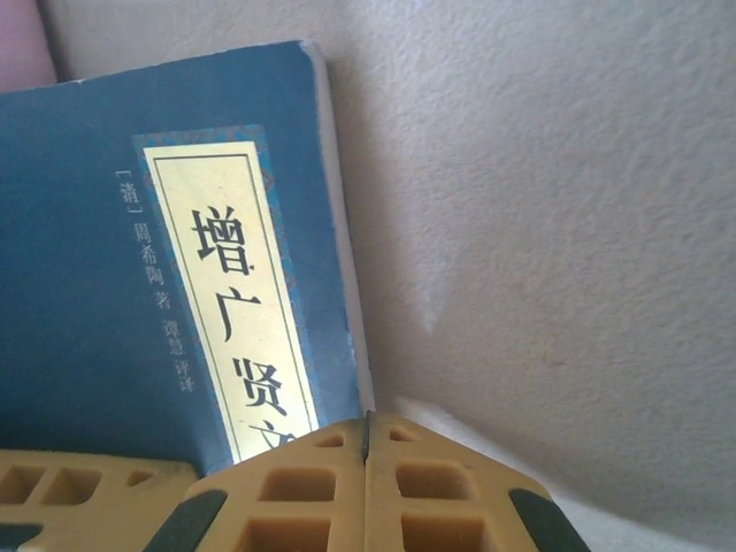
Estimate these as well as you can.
- point (184, 163) depth value (inches): 3.5
- camera-to-point (301, 273) distance (inches): 3.5
- camera-to-point (48, 362) distance (inches): 5.0
- camera proximity point (627, 429) vs point (91, 398): point (627, 429)
- camera depth of point (64, 170) (inches): 4.0
- point-to-point distance point (48, 362)–point (91, 398) (inches): 0.6
